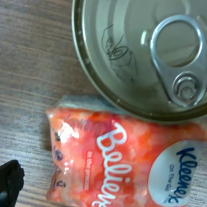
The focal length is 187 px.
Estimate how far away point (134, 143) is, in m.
0.076
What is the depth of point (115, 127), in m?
0.075
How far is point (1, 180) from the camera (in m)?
0.079
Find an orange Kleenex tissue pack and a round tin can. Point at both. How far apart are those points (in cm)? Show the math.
Orange Kleenex tissue pack: at (127, 158), depth ≈ 7.7 cm
Round tin can: at (176, 54), depth ≈ 7.2 cm
Difference in the image plane ≈ 4.5 cm
Depth difference = 7.7 - 7.2 = 0.5 cm
Distance = √(difference in the image plane² + depth difference²) = √(4.5² + 0.5²) = 4.5 cm
